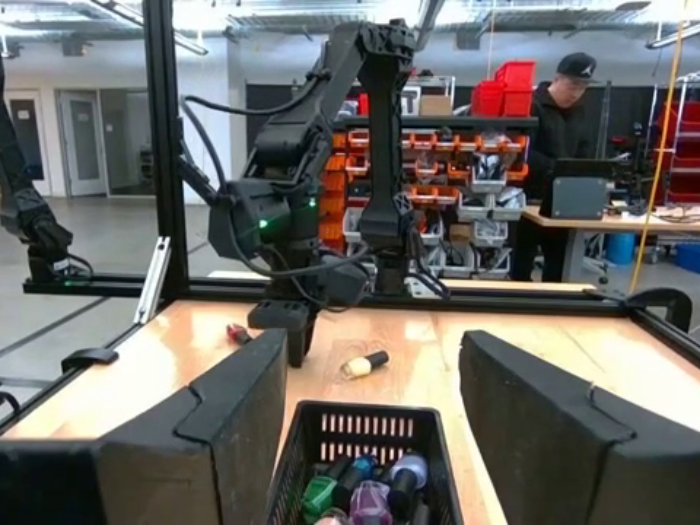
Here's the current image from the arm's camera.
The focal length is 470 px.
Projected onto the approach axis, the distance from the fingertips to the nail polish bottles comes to 16.5 cm.
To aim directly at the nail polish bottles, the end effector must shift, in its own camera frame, down.
